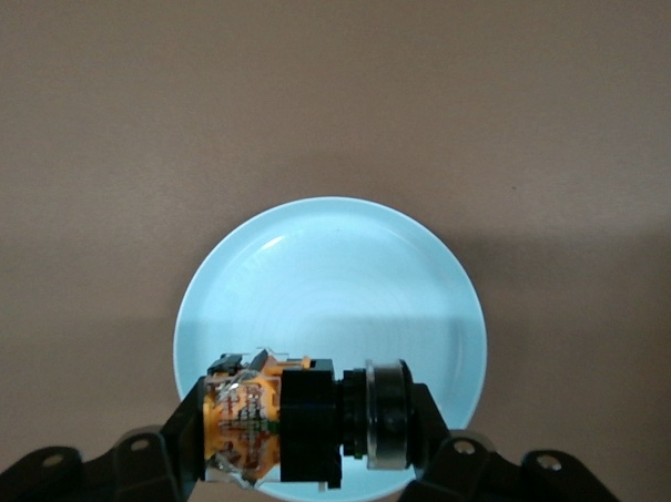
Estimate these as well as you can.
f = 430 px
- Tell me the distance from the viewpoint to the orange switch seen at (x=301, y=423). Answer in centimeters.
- 12.9 centimeters
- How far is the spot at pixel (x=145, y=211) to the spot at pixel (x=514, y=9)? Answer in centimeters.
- 26.4 centimeters
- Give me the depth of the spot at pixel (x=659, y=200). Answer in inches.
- 10.9 inches
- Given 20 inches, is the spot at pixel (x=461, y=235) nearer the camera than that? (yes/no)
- Yes
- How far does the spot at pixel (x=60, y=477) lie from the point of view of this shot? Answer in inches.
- 3.9 inches
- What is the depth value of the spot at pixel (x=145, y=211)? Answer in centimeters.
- 26.7 centimeters
